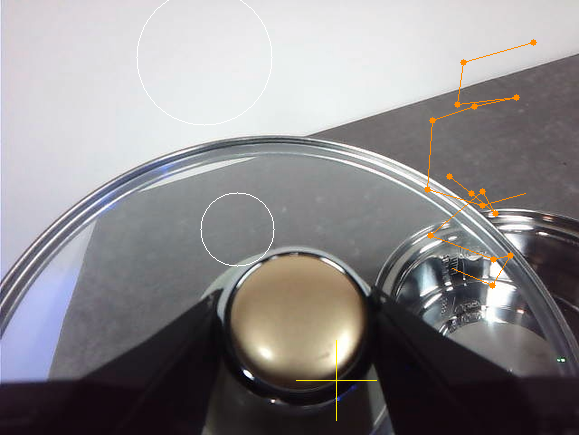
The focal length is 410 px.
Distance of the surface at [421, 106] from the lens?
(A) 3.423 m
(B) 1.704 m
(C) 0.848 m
(C)

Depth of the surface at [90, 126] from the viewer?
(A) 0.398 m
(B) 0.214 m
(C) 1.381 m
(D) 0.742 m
(D)

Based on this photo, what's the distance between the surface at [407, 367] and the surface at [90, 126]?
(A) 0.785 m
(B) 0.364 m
(A)

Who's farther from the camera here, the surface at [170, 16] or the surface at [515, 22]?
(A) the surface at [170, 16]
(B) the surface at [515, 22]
(B)

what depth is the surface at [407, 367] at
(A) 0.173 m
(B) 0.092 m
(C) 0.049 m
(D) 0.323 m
(B)

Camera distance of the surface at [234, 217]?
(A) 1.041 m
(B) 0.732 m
(B)

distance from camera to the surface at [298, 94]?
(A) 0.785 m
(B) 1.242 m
(A)

